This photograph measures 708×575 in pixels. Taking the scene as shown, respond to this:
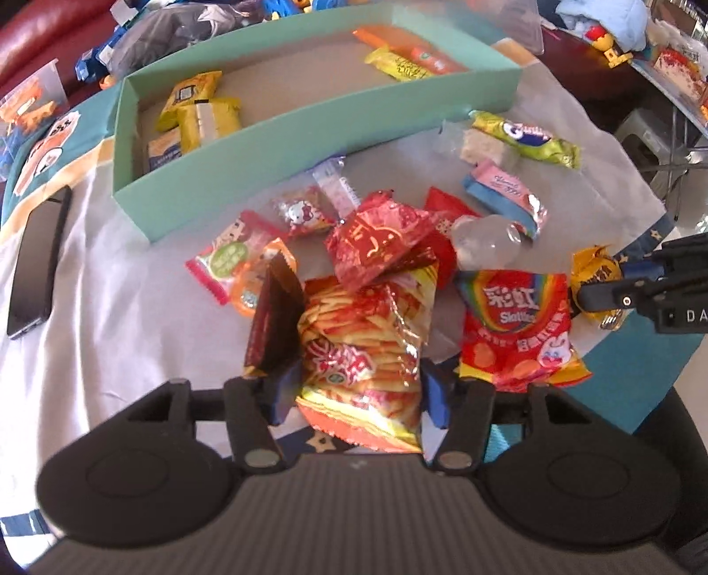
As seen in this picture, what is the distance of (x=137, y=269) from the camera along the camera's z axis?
0.676 ft

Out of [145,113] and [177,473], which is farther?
[145,113]

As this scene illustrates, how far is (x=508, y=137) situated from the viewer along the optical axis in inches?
9.93

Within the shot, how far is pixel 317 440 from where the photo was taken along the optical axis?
159 mm

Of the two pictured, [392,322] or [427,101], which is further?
[427,101]

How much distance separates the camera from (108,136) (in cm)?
28.1

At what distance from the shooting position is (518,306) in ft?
0.592

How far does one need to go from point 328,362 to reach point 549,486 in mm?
100

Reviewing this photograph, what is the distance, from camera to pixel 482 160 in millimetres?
241

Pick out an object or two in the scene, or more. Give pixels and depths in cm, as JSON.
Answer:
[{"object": "chips bag", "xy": [363, 354], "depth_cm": 13.1}, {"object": "teal box", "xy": [283, 133], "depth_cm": 20.6}]

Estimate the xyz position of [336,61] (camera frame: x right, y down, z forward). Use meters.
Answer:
(-0.025, -0.271, 0.335)

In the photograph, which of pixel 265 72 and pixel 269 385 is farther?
pixel 265 72

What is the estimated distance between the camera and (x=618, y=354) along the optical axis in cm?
18.1

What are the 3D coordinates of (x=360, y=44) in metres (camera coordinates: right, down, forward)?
(0.005, -0.324, 0.361)

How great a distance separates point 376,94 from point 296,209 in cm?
10.6

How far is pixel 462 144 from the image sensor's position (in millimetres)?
247

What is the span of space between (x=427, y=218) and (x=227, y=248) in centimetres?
12.6

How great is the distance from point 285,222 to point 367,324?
113mm
